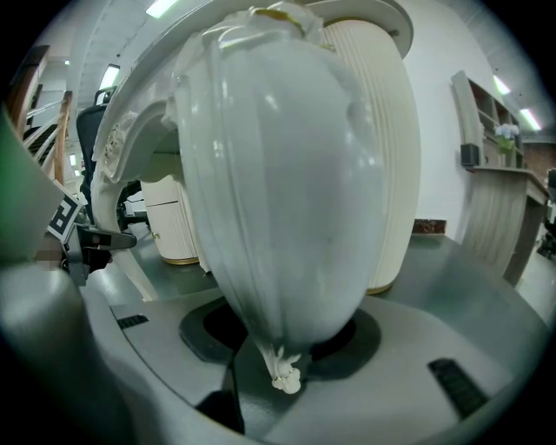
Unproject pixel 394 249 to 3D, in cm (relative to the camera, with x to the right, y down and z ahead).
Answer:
(27.7, 6.9, 25.1)

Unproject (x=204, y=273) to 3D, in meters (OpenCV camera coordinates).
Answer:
(-0.278, 0.197, 0.431)

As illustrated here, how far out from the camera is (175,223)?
0.42 metres

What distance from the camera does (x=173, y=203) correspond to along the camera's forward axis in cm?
39.3

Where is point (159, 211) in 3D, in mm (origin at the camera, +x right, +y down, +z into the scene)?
(-457, -34, 398)

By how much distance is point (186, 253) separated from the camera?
0.46 m

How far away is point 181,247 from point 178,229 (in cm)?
7.6

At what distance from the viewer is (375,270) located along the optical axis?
10.45 inches

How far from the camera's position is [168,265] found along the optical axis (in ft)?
1.53

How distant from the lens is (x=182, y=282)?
0.39m

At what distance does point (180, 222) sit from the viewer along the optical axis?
0.42 meters

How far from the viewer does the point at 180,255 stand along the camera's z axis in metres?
0.46

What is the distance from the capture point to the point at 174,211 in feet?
1.32
